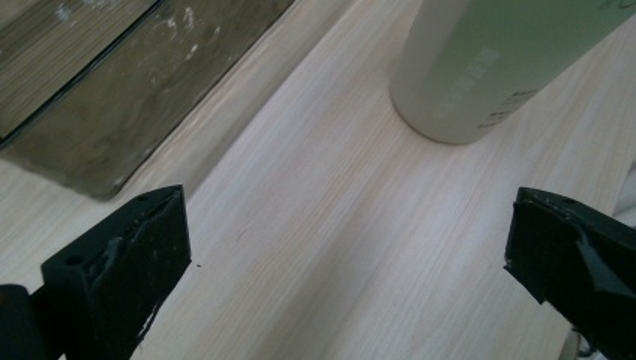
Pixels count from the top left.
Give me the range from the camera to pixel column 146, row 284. about 7.0cm
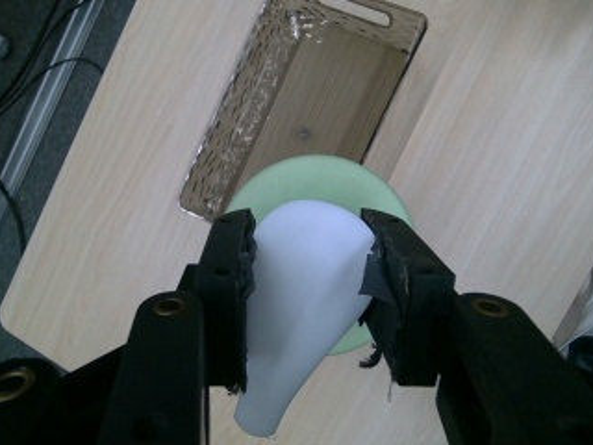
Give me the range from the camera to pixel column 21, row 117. about 118.6cm
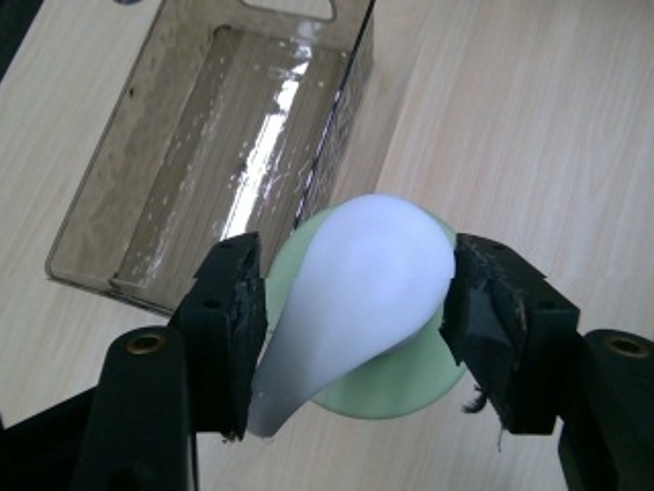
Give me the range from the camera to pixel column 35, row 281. about 36.8cm
